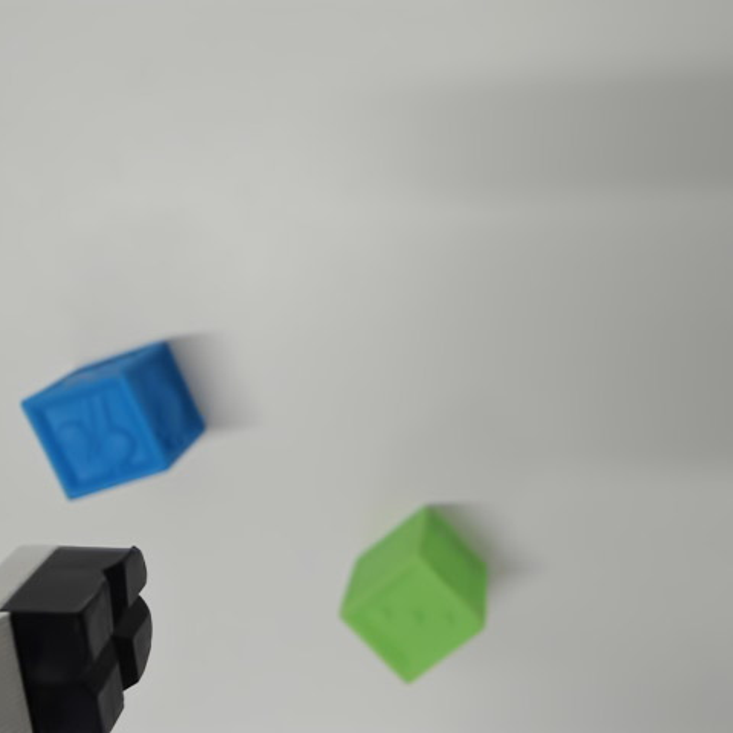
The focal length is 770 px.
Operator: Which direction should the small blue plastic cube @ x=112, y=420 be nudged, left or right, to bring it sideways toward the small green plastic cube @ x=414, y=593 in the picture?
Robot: Right.
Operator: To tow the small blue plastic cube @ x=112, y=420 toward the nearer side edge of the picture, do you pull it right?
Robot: No.
